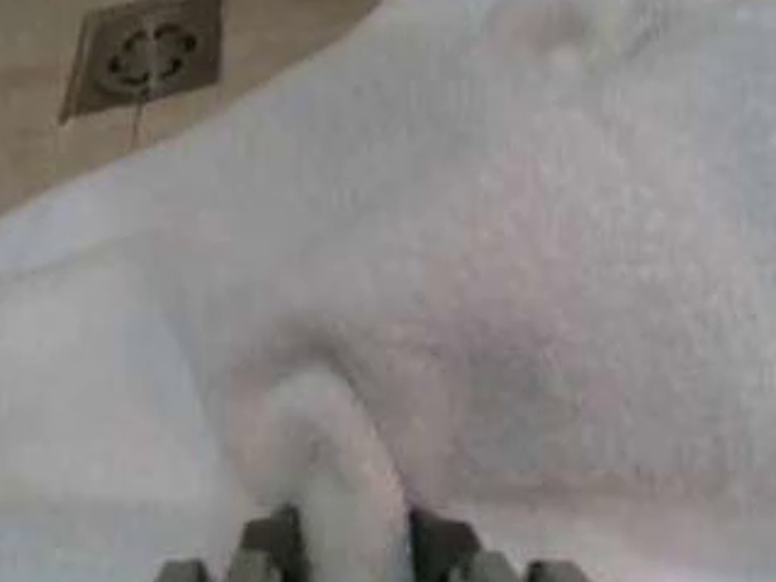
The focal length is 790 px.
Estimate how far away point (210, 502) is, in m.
0.221
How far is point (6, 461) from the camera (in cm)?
24.6
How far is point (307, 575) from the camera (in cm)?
18.1
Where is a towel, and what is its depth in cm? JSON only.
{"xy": [555, 303], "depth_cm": 19.6}
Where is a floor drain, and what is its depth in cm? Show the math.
Position in the image: (144, 54)
Opposite edges: (71, 70), (222, 30)
Apparent size = √((222 - 71)² + (70 - 30)²) = 156 px
Real size ≈ 9.7 cm
Depth = focal length × real size / apparent size = 790 × 9.7 / 156 = 49.1 cm
